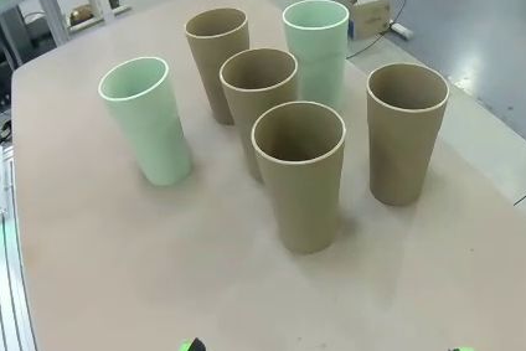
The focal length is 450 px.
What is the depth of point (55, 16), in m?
1.916
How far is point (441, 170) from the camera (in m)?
0.569
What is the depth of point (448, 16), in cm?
254.3
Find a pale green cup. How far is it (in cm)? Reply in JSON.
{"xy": [159, 155], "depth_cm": 54.6}
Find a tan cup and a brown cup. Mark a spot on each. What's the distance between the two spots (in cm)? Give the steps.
Tan cup: at (299, 135), depth ≈ 45.4 cm
Brown cup: at (407, 93), depth ≈ 48.6 cm
Offset in the image plane ≈ 13.4 cm
Depth offset = 48.6 - 45.4 = 3.2 cm
Total distance = √(offset in the image plane² + depth offset²) = √(13.4² + 3.2²) = 13.8 cm
